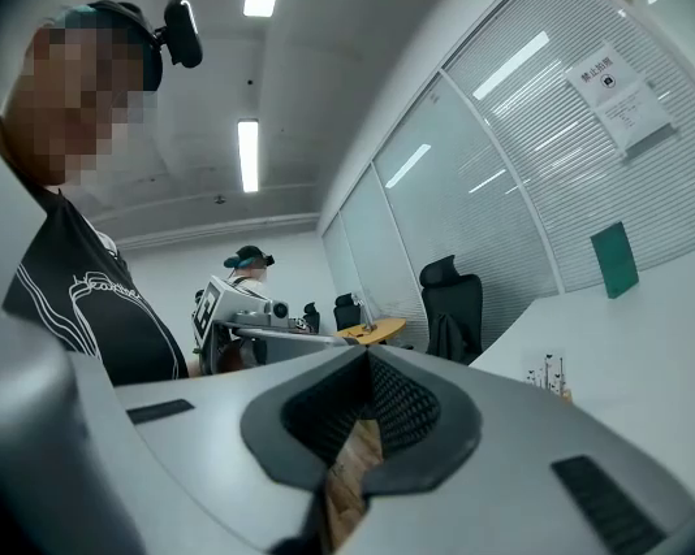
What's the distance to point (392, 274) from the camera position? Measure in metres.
2.10 metres

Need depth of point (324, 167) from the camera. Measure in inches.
123 inches

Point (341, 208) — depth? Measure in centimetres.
290 centimetres

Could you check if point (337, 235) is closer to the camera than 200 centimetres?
no

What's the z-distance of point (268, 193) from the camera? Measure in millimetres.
3577 millimetres

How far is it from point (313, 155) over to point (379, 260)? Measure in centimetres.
240 centimetres

